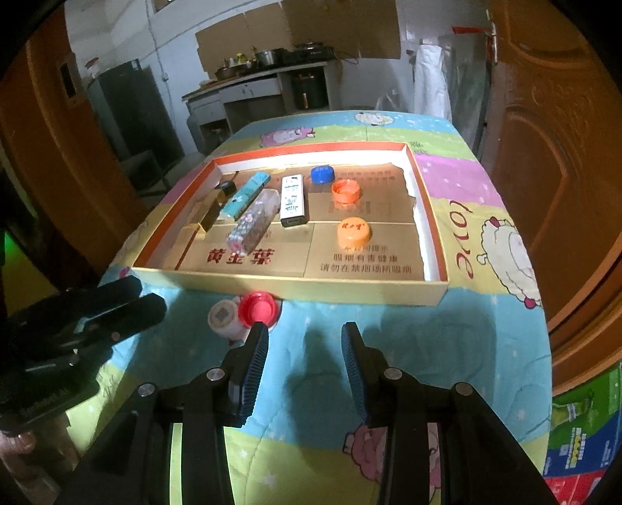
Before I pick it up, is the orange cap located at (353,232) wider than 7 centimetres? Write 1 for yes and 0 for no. 0
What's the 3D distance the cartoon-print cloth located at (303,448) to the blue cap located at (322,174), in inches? around 11.0 inches
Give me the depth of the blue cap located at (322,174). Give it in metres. around 0.281 metres
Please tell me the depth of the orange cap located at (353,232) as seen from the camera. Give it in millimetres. around 209 millimetres
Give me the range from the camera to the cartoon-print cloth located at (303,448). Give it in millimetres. around 120 millimetres
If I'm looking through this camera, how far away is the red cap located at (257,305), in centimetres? around 19.1 centimetres
